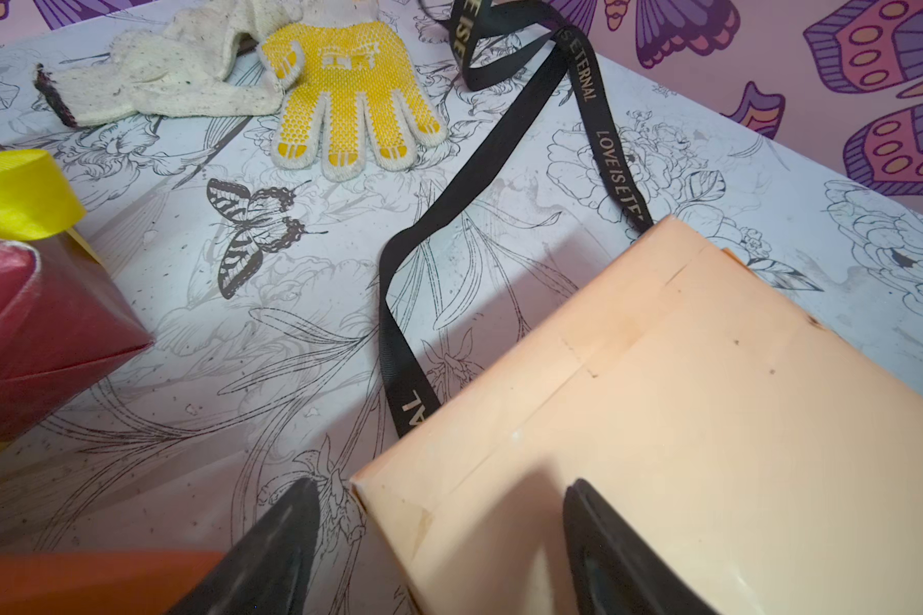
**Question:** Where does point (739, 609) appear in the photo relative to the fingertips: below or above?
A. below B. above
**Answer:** A

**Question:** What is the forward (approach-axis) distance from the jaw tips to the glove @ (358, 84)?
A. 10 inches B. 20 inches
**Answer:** A

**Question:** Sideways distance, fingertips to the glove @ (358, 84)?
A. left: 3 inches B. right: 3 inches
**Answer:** A

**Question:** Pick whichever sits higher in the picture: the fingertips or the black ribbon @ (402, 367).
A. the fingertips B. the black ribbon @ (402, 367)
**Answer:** B

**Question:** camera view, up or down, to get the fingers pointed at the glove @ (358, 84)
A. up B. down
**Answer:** A

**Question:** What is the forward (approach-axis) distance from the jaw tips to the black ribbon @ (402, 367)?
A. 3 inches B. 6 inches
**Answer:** A

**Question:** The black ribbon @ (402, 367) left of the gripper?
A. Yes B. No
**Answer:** A

